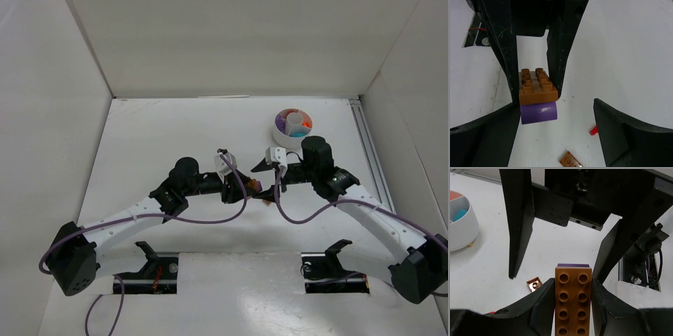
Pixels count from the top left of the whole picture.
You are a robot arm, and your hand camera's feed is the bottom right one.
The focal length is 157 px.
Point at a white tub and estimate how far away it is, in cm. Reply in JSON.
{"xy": [460, 226], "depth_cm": 35.4}
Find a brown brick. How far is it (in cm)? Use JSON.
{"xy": [572, 312], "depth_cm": 13.7}
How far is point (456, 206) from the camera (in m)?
0.387
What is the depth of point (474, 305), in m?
0.335
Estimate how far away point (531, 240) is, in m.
0.470
